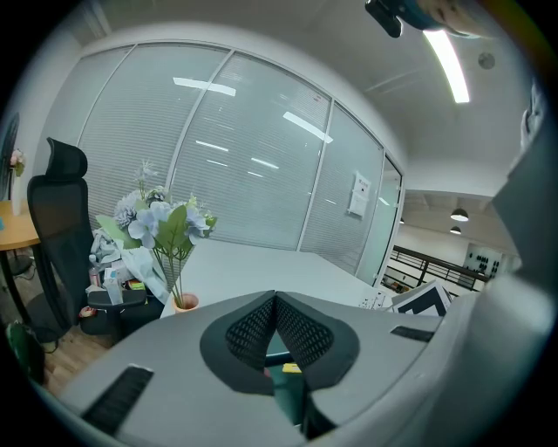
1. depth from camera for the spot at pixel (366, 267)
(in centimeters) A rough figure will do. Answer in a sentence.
Its depth is about 187cm.
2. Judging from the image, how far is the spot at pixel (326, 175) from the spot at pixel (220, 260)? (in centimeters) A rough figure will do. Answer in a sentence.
It comes to 115cm.
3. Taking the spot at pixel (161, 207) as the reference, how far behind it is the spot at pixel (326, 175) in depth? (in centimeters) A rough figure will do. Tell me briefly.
Approximately 106cm.
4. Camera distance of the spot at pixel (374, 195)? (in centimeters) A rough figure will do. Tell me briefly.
About 158cm.
